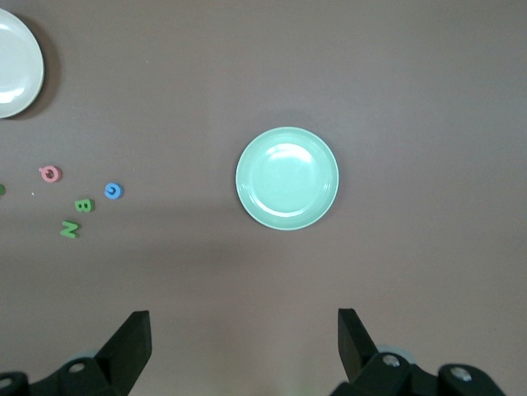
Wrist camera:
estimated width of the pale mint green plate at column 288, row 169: 19.7cm
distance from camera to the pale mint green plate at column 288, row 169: 63.1cm
